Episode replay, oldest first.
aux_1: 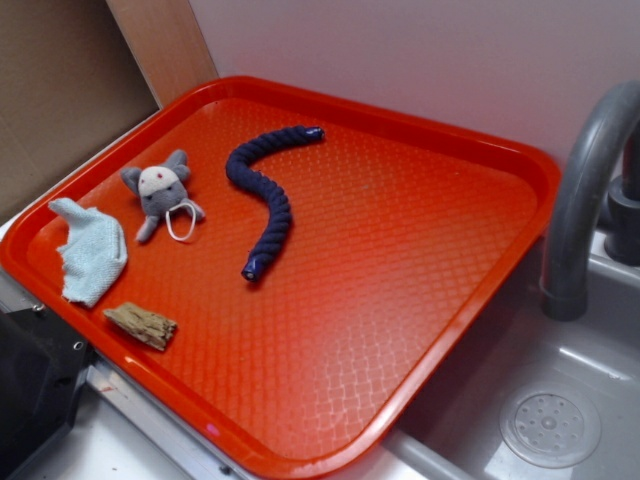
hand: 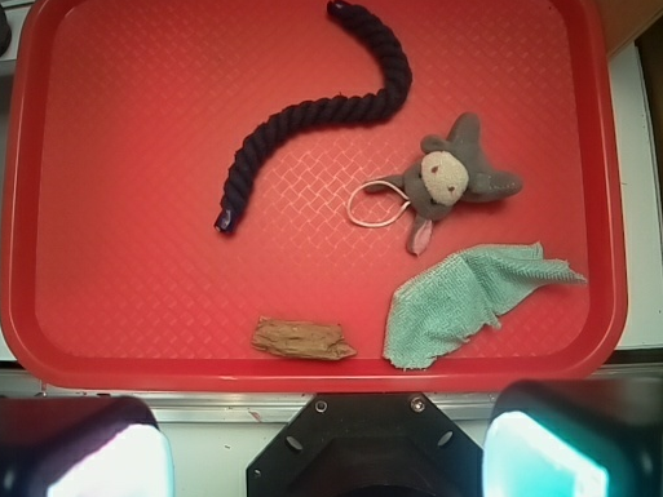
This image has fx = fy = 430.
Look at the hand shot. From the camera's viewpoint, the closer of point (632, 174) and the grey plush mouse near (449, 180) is the grey plush mouse near (449, 180).
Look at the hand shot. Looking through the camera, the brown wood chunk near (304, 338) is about 267 mm away.
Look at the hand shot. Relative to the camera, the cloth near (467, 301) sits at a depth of 264 mm.
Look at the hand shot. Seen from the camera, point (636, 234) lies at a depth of 298 mm.
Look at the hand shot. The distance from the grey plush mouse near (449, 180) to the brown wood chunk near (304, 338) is 130 mm.
